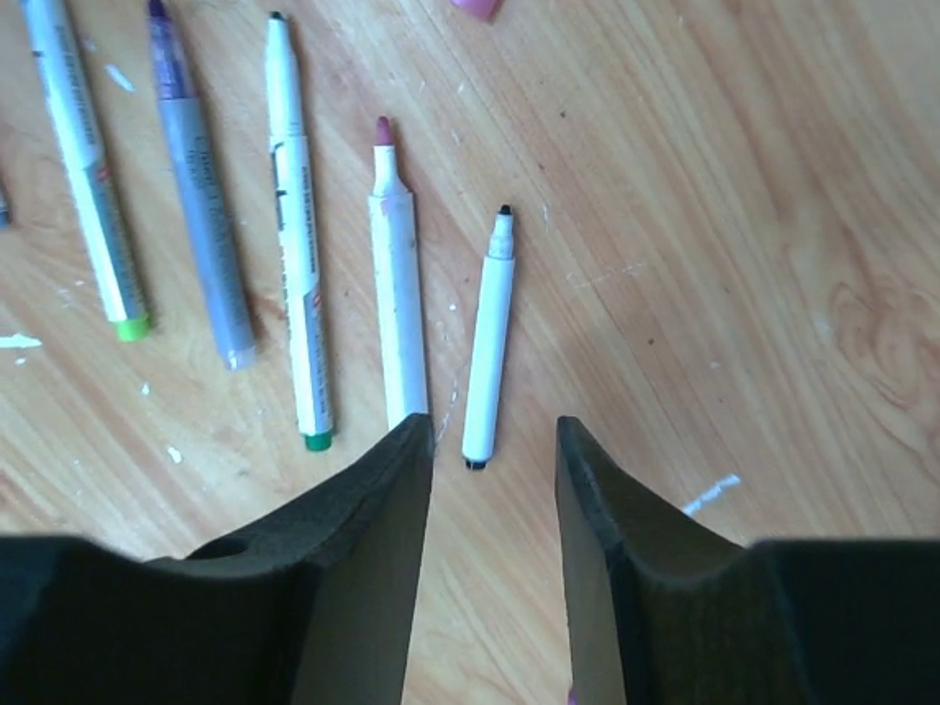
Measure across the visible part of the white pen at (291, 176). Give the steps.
Physical size ≈ 12.9 cm
Edge pixels: (276, 13), (318, 450)
Apparent size = √((318 - 276)² + (450 - 13)²) = 439 px
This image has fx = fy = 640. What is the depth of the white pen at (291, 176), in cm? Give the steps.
Depth = focal length × physical size / apparent size = 640 × 12.9 / 439 = 18.8 cm
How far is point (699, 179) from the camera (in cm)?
17.5
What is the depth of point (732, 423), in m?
0.201
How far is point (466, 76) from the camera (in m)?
0.172
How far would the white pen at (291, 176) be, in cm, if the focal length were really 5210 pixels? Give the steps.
Depth = focal length × physical size / apparent size = 5210 × 12.9 / 439 = 153.1 cm
